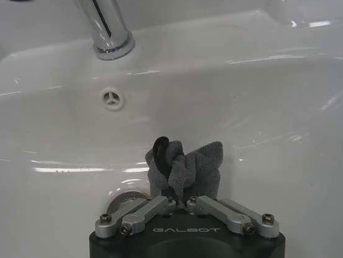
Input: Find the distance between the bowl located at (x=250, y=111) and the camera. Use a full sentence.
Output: From the viewpoint of this photo, the bowl located at (x=250, y=111) is 250 millimeters away.
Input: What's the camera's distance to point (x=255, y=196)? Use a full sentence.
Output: The distance from the camera to point (x=255, y=196) is 244 millimeters.
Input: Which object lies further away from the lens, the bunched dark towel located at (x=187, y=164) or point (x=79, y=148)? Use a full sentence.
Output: Given the bunched dark towel located at (x=187, y=164) and point (x=79, y=148), the farther one from the lens is point (x=79, y=148).
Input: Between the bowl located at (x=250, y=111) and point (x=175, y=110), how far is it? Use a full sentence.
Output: Point (x=175, y=110) and the bowl located at (x=250, y=111) sit about 77 millimeters from each other.
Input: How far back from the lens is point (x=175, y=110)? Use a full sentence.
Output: Along the camera's viewing axis, point (x=175, y=110) is 265 millimeters out.
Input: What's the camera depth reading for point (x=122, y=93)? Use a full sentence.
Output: The camera is separated from point (x=122, y=93) by 262 millimeters.
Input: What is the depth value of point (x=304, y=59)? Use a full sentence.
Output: In camera coordinates, point (x=304, y=59) has a depth of 225 millimeters.
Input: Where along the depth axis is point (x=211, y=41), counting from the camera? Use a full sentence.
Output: The estimated depth of point (x=211, y=41) from the camera is 268 millimeters.
